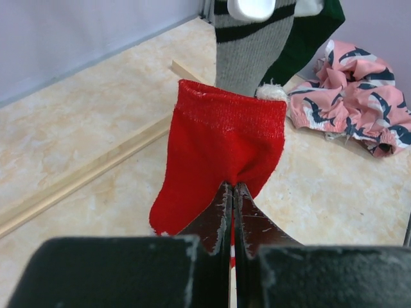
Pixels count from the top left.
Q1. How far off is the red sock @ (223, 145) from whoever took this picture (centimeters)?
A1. Approximately 13.4 cm.

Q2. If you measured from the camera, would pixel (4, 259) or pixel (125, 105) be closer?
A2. That would be pixel (4, 259).

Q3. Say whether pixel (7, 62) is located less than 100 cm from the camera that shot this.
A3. Yes.

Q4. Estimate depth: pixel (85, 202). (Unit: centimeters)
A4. About 43.2 cm from the camera.

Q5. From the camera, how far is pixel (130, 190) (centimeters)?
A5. Estimated at 45.3 cm.

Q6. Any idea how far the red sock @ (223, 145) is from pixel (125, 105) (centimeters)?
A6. ~46.5 cm

